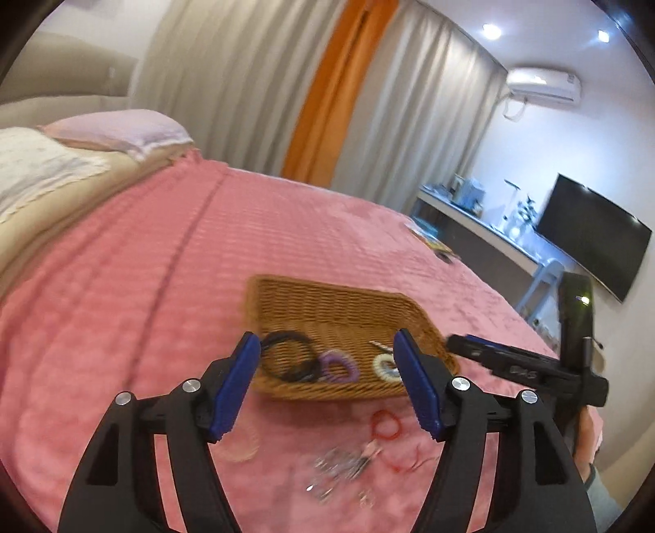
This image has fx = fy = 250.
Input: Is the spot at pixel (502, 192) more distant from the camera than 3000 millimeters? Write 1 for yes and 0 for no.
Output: 0
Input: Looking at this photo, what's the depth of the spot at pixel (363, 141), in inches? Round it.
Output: 73 inches
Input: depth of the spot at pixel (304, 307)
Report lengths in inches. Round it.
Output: 15 inches
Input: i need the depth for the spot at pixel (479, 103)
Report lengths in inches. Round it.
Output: 71 inches
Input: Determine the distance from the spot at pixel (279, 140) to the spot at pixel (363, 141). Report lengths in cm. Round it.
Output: 68 centimeters
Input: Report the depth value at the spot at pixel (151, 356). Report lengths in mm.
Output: 226 millimeters
